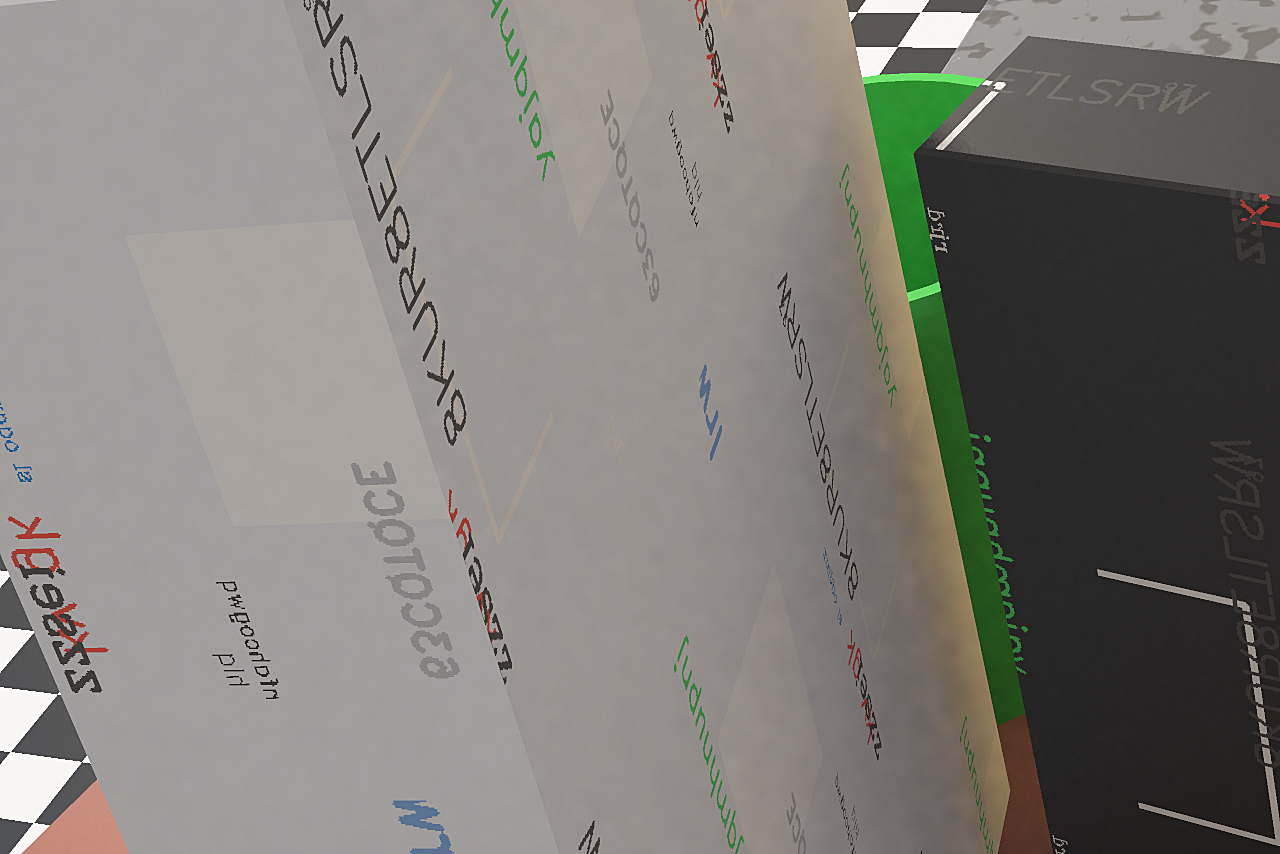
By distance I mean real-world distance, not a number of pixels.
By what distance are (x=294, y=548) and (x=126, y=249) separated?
1.60 inches

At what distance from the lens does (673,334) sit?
0.404 meters

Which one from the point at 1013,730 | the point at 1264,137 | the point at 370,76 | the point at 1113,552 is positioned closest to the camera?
the point at 370,76

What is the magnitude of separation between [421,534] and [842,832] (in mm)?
165

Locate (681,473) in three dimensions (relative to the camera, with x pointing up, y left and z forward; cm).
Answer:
(-0.6, -0.6, 40.5)

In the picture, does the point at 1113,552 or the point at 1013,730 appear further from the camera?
the point at 1013,730

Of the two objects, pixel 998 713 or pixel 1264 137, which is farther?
pixel 998 713

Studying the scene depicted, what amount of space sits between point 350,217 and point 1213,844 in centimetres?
26.7

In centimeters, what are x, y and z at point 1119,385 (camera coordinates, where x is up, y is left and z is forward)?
(0.6, -7.5, 47.0)

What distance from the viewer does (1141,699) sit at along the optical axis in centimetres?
51.0

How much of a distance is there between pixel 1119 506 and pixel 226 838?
17.8cm

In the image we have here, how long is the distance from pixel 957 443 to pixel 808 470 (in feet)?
0.349

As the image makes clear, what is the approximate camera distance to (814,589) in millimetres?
466

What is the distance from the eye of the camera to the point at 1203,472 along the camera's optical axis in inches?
18.52

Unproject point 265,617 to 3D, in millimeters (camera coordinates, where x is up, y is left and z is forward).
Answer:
(-22, 42, 342)

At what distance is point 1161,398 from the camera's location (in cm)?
46.6

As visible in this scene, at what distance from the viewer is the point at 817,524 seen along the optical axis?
18.47 inches

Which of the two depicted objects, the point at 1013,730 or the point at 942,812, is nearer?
the point at 942,812

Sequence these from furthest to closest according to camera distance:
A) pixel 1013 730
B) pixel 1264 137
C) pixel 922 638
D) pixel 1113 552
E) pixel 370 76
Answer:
pixel 1013 730 > pixel 922 638 > pixel 1113 552 > pixel 1264 137 > pixel 370 76

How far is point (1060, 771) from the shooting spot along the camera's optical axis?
1.749ft

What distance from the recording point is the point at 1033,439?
488 millimetres

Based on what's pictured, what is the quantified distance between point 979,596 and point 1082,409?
0.120m

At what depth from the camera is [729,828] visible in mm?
418
